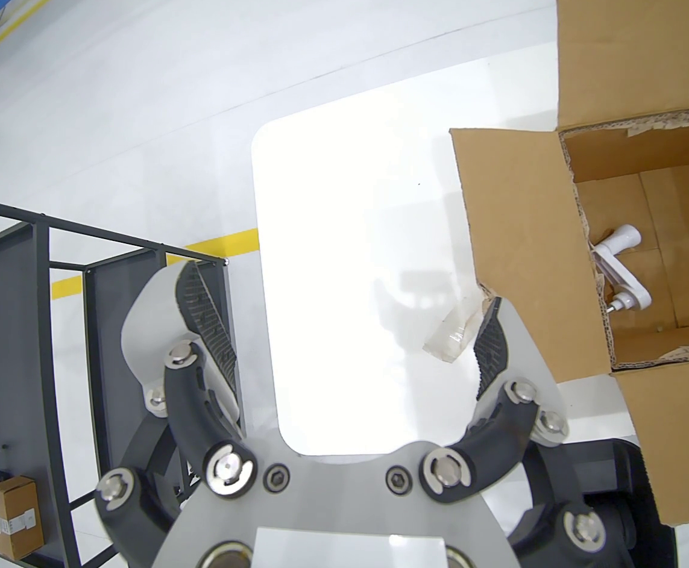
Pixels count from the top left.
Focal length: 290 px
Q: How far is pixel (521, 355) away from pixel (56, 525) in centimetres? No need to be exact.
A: 97 cm
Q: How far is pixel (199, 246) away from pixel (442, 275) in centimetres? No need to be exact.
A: 117 cm
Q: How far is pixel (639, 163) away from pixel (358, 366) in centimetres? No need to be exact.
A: 48 cm
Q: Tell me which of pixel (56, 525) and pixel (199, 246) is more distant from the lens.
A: pixel (199, 246)
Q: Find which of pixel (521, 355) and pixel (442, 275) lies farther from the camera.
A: pixel (442, 275)
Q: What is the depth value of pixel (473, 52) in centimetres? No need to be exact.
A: 108 cm
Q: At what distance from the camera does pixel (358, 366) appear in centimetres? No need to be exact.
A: 46 cm
